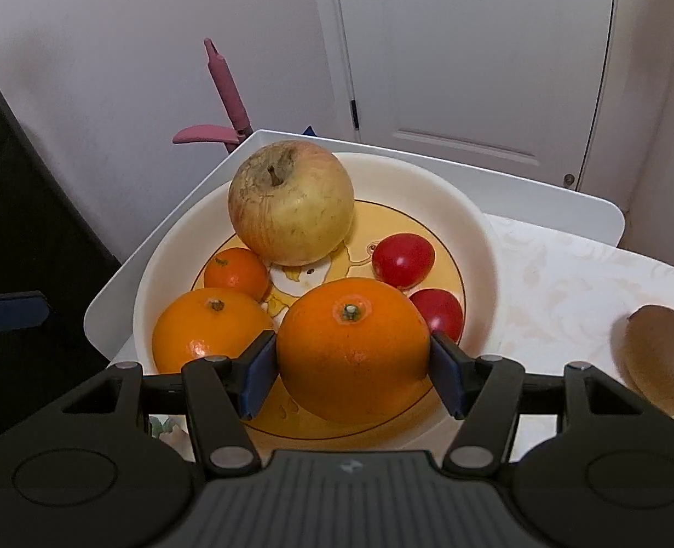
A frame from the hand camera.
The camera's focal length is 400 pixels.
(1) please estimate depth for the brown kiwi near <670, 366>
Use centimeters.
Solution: The brown kiwi near <670, 366> sits about 14.6cm away.
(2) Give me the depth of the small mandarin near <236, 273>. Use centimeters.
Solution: Approximately 21.4cm.
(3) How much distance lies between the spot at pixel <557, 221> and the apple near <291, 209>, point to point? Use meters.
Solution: Close to 0.165m.
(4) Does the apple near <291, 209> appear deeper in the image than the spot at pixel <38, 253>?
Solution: no
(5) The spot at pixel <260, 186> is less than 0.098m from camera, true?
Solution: no
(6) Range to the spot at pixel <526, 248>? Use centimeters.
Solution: About 23.6cm from the camera.
